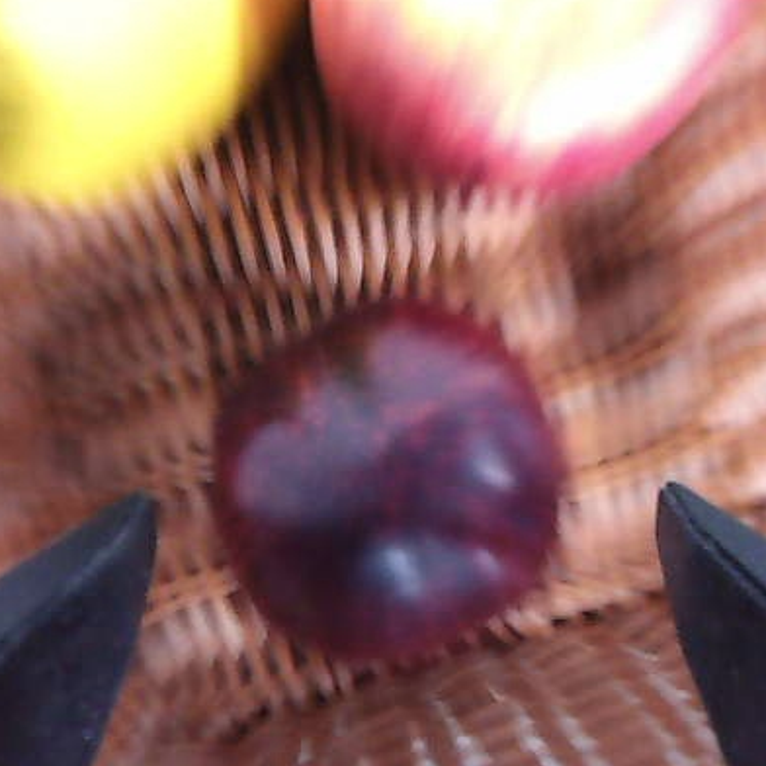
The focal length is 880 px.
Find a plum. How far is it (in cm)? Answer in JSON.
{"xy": [387, 483], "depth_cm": 13.2}
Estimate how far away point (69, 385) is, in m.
0.189
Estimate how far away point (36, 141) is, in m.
0.124
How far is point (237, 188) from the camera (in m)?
0.195
